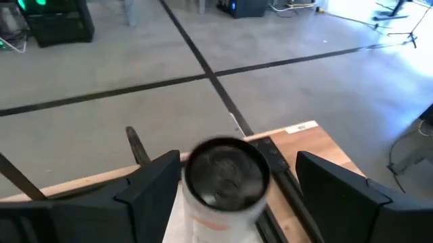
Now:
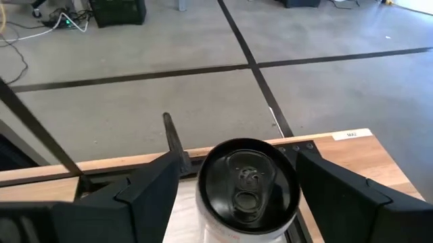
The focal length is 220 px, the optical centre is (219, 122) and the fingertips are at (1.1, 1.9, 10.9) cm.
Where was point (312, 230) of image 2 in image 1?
[278, 214]
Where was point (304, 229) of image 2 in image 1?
[271, 216]
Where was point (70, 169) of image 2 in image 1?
[32, 196]
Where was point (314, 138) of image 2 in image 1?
[271, 134]
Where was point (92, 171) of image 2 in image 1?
[56, 195]
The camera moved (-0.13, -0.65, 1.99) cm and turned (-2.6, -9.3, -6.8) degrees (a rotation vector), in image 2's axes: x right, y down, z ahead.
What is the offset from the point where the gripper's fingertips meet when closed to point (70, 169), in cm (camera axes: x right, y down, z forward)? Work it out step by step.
Same point in image 1: (32, 196)
Lens distortion: small
Corrected for the turn = (32, 196) rotated by (2.6, 9.3, 6.8) degrees = (82, 160)
Disparity in x = 82 - 70 = 12 px
Pixels from centre = 82 - 219 = -137 px
Depth = (focal length · move right - pixels from centre · move ahead) / disparity = (220 · (-0.13) - (-137) · 1.99) / 12 = (-28.6 - (-272.63)) / 12 = 244.03 / 12 = 20.3 cm
Right of the camera ≈ -14.0 cm
Down from the camera ≈ 4.3 cm
Offset = (right, down, depth) - fingertips = (-14.0, 4.3, 20.3) - (1.1, 1.9, 10.9) = (-15.1, 2.4, 9.4) cm
Would closing now pinch that exact spot? no
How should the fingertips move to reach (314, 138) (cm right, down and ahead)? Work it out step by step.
Same point in image 1: (271, 134)
Lens distortion: small
Corrected for the turn = (271, 134) rotated by (2.6, 9.3, 6.8) degrees = (309, 133)
Disparity in x = 309 - 314 = -5 px, too small to triangulate
Estimated depth ≈ 31.7 cm
Right of the camera = (x - centre x) · depth / focal length = (314 - 219) · 31.7 / 220 = 13.7 cm
Down from the camera = (y - centre y) · depth / focal length = (138 - 122) · 31.7 / 220 = 2.3 cm
Offset = (right, down, depth) - fingertips = (13.7, 2.3, 31.7) - (1.1, 1.9, 10.9) = (12.6, 0.4, 20.8) cm
Would closing now pinch that exact spot? no
